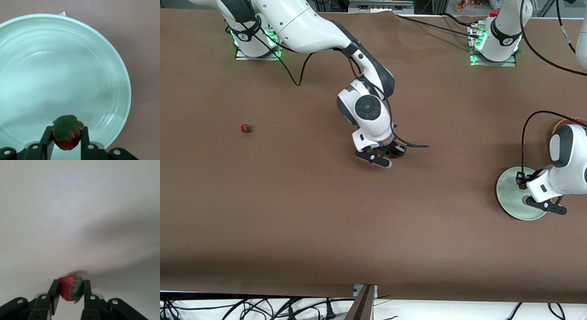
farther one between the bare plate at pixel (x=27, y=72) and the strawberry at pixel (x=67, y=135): the bare plate
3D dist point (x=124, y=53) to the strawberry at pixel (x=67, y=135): 12 cm
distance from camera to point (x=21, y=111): 20 cm
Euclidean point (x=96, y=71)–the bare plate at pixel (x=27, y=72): 8 cm
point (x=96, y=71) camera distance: 19 cm
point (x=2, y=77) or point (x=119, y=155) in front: point (x=119, y=155)
